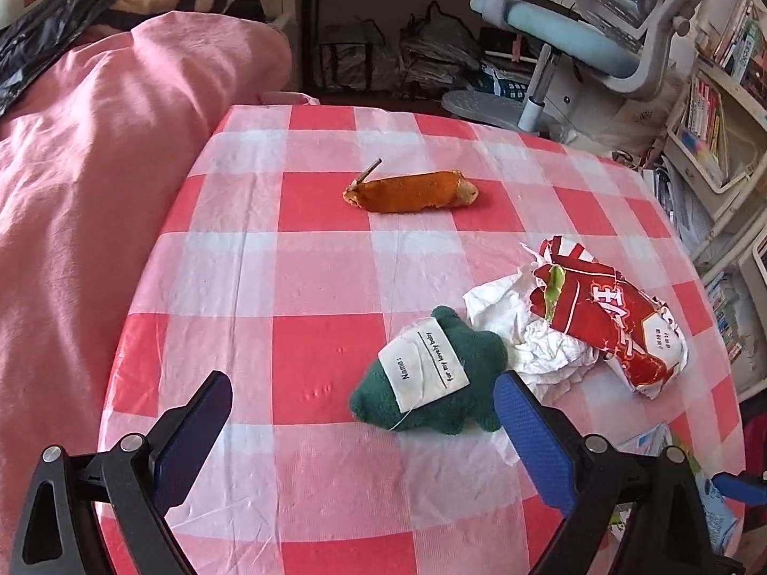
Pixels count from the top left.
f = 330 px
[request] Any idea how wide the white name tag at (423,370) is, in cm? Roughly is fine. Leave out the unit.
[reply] 3
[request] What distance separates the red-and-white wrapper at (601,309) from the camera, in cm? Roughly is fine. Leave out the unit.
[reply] 13
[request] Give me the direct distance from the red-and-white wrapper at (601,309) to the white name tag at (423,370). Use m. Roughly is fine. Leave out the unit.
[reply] 0.10
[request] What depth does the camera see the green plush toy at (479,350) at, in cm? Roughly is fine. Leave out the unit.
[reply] 13
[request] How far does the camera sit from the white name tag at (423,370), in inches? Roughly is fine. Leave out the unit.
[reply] 5
